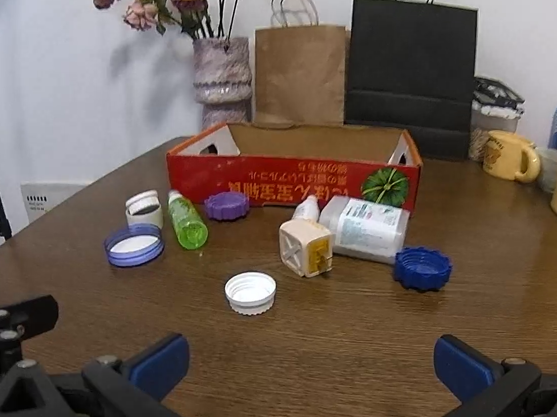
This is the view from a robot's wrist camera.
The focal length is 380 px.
Query: How wide does the hand have to open to take the white cap? Tell me briefly.
Result: Just about 1.6 in.
